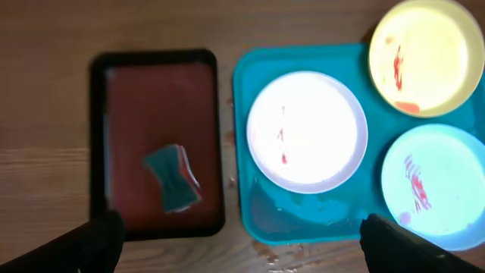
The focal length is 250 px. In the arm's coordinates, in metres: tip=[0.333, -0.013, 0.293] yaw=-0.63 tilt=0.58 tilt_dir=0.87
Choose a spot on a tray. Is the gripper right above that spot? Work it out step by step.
Tray: at (289, 217)
Going straight down, the gripper lands at: (234, 182)
Offset right in the image ~ 0.087 m
Offset up in the image ~ -0.053 m
Image right, in the arm's axes = (cos(yaw), sin(yaw)) = (cos(-0.63), sin(-0.63)) = (0.808, -0.589)
Image up, in the arm's axes = (-sin(yaw), cos(yaw)) = (0.589, 0.808)
Move = offset right * image right + offset up * image up = 0.087 * (0.808, -0.589) + (-0.053) * (0.589, 0.808) = (0.039, -0.094) m
Target = tip + move = (0.333, -0.013) + (0.039, -0.094) = (0.372, -0.107) m
Distance to move = sqrt(0.039**2 + (-0.094)**2) = 0.102 m
Lined up (within 0.02 m)? 0.102 >= 0.02, so no
